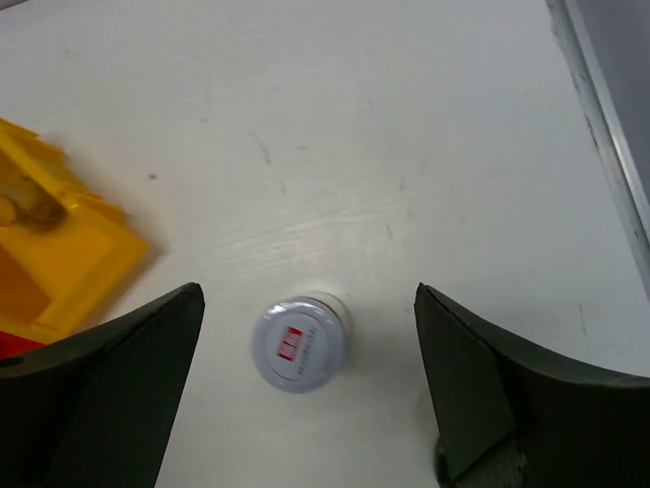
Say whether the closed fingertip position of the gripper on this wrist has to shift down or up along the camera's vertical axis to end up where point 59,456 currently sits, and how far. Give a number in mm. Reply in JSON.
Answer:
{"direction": "down", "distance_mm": 20}

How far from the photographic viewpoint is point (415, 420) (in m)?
0.34

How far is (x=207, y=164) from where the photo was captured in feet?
1.22

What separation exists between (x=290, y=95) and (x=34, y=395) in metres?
0.35

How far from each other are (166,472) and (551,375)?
38.5 centimetres

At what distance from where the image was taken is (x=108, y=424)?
84 mm

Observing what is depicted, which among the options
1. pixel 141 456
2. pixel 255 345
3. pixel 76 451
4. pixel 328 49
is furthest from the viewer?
pixel 328 49

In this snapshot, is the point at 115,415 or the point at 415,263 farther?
the point at 415,263

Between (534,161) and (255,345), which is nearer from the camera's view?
(255,345)

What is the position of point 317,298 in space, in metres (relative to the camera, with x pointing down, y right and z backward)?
(0.042, -0.007, -0.347)

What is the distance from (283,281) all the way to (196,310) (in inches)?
8.42

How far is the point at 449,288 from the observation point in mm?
340

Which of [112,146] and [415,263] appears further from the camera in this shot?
[112,146]

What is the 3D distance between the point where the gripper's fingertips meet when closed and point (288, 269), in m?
0.21

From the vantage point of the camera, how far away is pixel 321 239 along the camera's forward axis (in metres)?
0.35

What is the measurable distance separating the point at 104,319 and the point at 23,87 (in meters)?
0.25

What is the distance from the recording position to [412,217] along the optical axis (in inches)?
13.68

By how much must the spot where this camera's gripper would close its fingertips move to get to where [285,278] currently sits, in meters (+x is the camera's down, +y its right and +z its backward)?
(0.008, -0.029, -0.207)

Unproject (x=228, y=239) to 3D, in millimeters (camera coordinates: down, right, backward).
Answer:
(-10, -89, -365)

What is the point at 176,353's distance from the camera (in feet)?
0.40

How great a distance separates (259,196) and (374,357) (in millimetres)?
176

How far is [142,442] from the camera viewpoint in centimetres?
10.0

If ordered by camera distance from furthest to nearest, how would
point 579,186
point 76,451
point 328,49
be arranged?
1. point 328,49
2. point 579,186
3. point 76,451

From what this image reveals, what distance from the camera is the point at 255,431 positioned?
35.0 cm

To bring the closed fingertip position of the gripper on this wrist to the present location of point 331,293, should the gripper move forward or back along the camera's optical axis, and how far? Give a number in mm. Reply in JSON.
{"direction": "forward", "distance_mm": 202}

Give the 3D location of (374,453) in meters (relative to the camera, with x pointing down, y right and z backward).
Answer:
(0.174, 0.042, -0.338)

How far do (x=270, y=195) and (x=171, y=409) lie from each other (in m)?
0.26
